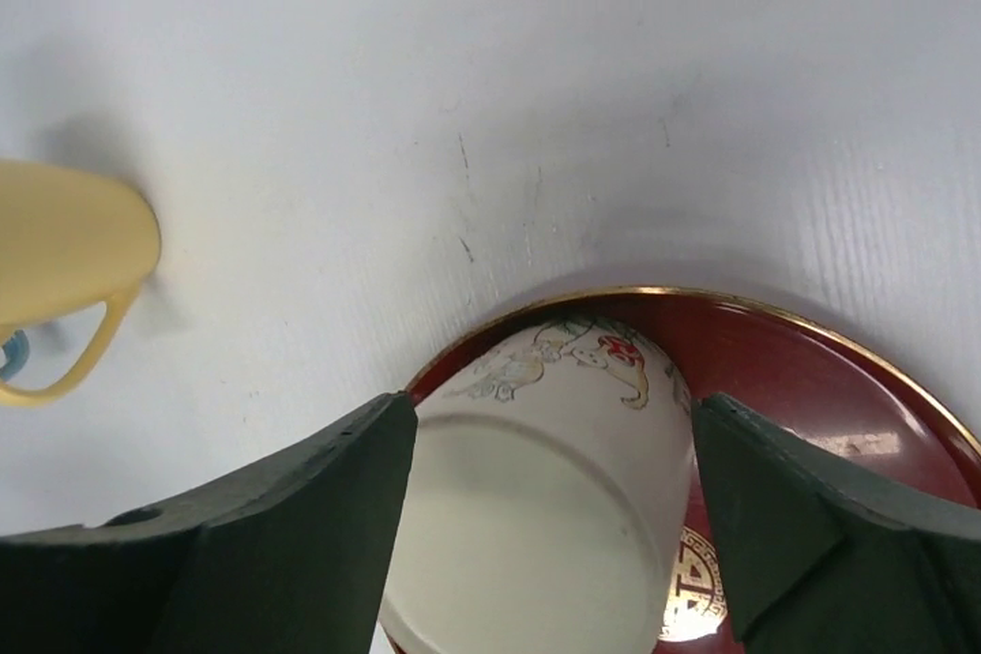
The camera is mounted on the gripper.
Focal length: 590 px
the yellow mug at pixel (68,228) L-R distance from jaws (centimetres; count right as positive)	-22.5
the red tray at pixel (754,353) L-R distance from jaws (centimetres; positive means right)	8.4
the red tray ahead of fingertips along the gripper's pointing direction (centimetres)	6.0
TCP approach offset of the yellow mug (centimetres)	13.0
